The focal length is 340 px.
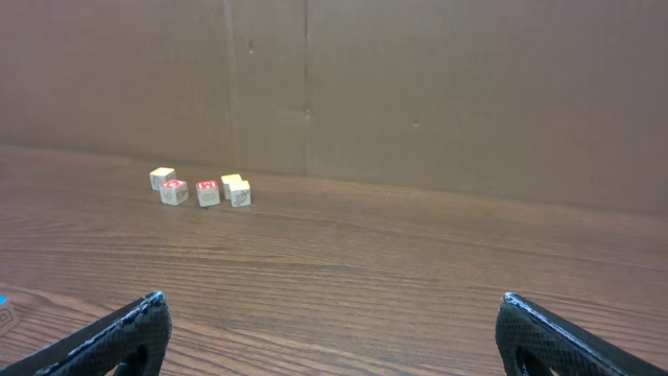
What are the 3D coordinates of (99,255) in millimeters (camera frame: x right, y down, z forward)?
(-285, 85, 414)

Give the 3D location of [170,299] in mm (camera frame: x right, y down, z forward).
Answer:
(-168, 118, 352)

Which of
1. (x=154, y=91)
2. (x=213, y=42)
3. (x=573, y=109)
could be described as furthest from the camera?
(x=154, y=91)

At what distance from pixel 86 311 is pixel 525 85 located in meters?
0.640

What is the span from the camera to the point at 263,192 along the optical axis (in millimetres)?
590

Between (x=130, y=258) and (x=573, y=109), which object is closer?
(x=130, y=258)

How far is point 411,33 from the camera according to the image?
522mm

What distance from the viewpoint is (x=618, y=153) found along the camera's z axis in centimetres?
53.1

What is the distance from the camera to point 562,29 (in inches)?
18.97

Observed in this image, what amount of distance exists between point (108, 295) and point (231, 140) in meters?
0.371

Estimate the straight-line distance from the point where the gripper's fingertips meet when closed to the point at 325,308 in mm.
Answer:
270

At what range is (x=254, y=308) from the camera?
1.135 feet

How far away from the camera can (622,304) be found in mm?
362

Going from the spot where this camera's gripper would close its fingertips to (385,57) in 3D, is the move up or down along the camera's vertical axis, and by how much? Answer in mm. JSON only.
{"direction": "up", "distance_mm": 242}

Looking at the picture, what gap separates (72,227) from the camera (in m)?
0.471

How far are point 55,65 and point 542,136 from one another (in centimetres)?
92.7

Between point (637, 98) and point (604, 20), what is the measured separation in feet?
0.421

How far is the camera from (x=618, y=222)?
20.61 inches

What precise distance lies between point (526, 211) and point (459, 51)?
0.279 metres

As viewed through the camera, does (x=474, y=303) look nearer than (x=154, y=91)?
Yes

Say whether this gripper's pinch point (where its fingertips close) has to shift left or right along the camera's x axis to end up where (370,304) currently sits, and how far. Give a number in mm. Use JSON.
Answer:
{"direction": "right", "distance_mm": 41}

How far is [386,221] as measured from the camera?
0.508 meters

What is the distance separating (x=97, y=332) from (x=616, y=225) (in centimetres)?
66.3

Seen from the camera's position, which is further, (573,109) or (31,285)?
(573,109)

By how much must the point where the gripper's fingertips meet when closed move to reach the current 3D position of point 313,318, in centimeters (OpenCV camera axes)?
(-1.7, 9.6, 24.2)

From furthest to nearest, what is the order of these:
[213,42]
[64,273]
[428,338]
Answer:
[213,42] → [64,273] → [428,338]

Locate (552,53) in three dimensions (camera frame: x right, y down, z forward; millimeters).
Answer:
(328, -197, 496)
